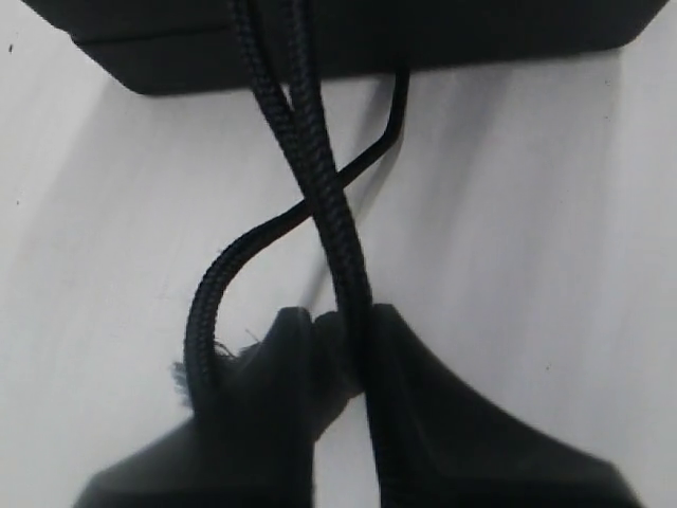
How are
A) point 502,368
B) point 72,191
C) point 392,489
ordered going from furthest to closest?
point 72,191 → point 502,368 → point 392,489

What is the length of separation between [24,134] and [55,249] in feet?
0.239

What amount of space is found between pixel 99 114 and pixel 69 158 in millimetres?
30

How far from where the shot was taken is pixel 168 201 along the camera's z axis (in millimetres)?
285

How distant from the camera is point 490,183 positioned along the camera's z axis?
0.879 feet

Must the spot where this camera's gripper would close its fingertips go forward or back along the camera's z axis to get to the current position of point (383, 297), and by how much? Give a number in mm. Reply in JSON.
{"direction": "forward", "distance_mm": 142}

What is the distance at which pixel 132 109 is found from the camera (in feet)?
0.984

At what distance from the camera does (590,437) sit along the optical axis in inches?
9.37

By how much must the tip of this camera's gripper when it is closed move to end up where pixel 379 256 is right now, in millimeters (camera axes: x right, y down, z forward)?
(20, -18, 147)

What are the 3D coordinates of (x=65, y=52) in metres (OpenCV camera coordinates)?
(-0.162, -0.106, 0.313)

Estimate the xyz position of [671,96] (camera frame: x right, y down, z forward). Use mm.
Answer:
(170, -68, 268)

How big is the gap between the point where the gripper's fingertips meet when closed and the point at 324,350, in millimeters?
7

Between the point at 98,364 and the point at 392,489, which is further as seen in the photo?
the point at 98,364

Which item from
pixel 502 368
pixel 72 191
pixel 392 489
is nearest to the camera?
pixel 392 489

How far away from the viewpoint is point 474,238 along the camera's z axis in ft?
0.863

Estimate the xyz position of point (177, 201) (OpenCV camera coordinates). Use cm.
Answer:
(-8.7, -1.6, 28.5)

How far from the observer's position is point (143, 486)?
0.053 metres

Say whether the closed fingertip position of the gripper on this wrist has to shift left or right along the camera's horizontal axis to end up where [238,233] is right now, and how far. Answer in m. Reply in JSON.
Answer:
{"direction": "left", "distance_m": 0.054}

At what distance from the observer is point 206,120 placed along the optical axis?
29.3 cm

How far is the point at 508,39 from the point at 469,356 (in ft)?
0.500

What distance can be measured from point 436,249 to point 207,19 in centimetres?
14.9

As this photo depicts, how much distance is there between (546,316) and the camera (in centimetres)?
25.1

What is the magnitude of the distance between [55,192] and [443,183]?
0.703ft

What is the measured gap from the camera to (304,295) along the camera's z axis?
0.873ft

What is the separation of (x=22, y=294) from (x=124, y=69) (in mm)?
135

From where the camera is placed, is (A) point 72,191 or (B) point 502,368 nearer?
(B) point 502,368

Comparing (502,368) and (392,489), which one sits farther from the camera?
(502,368)
